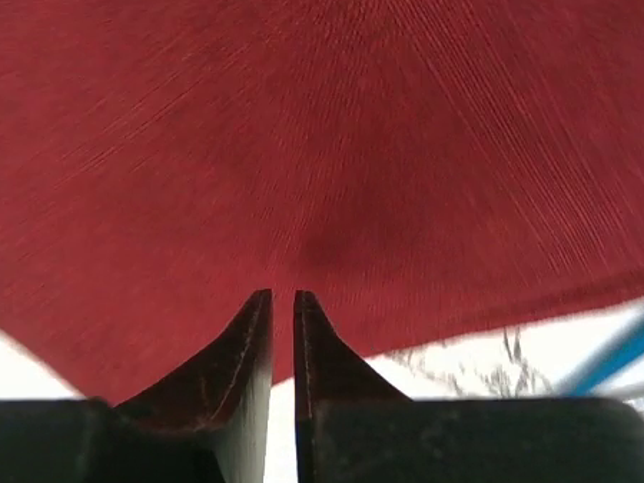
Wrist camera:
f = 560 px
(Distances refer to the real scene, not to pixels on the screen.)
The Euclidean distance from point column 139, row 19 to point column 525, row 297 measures 0.122 meters.
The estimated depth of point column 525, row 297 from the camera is 0.159 meters.
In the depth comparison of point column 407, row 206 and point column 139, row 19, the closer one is point column 139, row 19.
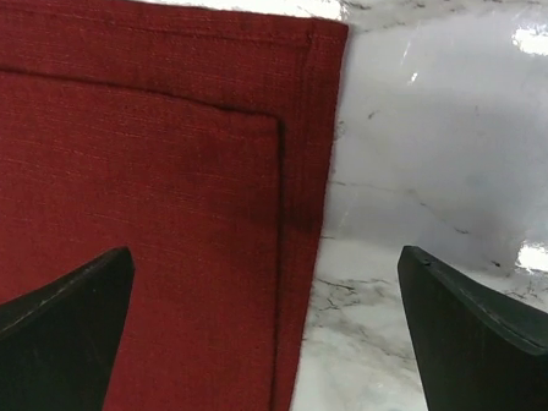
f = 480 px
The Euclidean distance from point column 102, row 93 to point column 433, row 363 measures 0.138 meters.
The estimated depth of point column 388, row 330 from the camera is 0.172 meters.
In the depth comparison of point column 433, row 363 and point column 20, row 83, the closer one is point column 433, row 363.
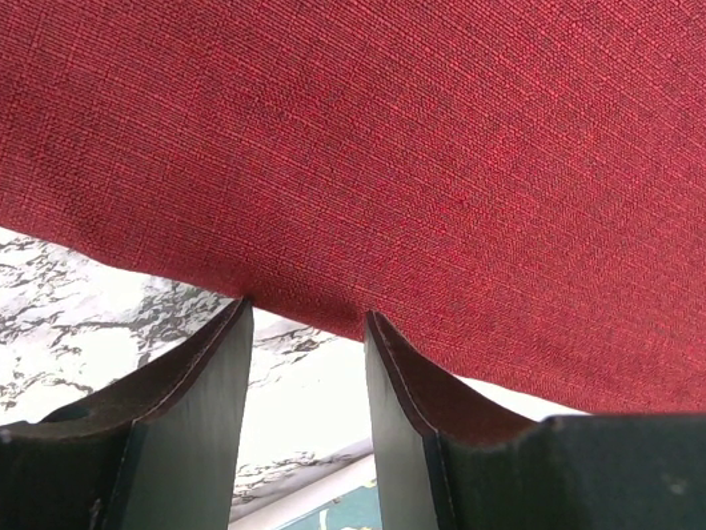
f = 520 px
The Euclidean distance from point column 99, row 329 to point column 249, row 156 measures 0.071 meters.
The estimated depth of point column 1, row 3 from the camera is 0.108 meters.
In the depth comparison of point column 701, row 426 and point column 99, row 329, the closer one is point column 701, row 426.
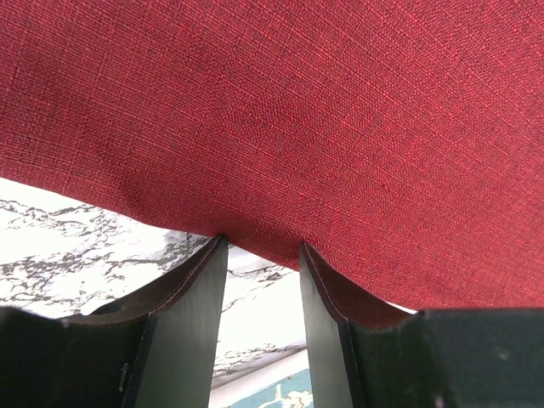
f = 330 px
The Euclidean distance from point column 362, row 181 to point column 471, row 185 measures 0.060 meters.
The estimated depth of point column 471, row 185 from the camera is 0.166 meters.
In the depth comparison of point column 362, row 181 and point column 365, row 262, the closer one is point column 362, row 181.
